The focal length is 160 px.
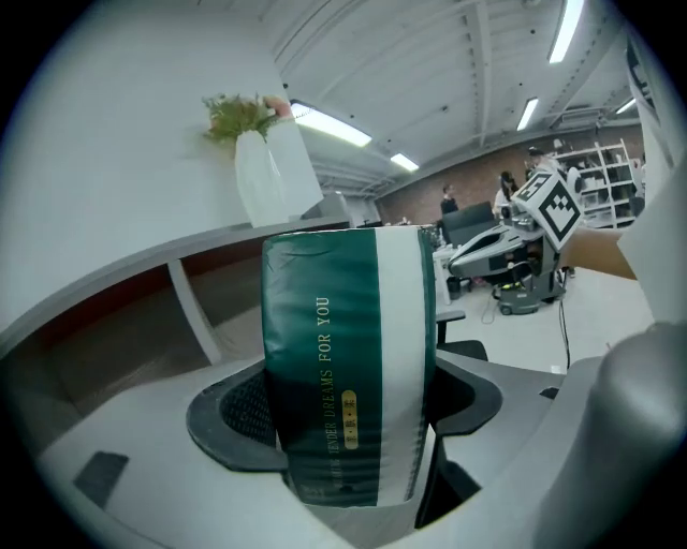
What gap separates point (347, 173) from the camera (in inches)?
119.99

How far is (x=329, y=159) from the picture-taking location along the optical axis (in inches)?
98.83

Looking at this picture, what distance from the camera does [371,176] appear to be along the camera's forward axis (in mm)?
3569

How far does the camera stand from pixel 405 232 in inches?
2.91

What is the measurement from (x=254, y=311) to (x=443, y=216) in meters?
2.249

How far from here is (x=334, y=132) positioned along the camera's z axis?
1.375 m

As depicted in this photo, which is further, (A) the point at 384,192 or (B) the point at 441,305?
(A) the point at 384,192

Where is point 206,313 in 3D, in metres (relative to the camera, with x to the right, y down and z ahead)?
(-0.219, 0.063, 0.205)

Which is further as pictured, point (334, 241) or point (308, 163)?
point (308, 163)

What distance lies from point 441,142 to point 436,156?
0.707m

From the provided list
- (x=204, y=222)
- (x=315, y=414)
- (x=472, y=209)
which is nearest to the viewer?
(x=315, y=414)

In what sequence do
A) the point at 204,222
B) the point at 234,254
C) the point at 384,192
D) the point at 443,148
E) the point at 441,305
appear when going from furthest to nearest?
the point at 384,192, the point at 443,148, the point at 441,305, the point at 204,222, the point at 234,254

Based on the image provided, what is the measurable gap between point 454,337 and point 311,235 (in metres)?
2.011

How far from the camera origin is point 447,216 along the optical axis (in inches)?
70.84

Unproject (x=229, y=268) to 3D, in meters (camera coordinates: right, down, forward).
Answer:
(-0.199, -0.009, 0.242)

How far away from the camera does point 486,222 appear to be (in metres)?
1.495

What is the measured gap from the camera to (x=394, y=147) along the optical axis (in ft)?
8.724

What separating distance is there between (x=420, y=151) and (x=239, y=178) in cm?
429.2

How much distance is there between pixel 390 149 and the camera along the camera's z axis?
2723 millimetres

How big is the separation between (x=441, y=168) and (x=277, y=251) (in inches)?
202.31

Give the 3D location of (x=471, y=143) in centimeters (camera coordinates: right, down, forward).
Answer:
(312.1, -325.8, 275.4)

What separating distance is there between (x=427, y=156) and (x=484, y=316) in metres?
3.895

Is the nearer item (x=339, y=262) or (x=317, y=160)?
(x=339, y=262)
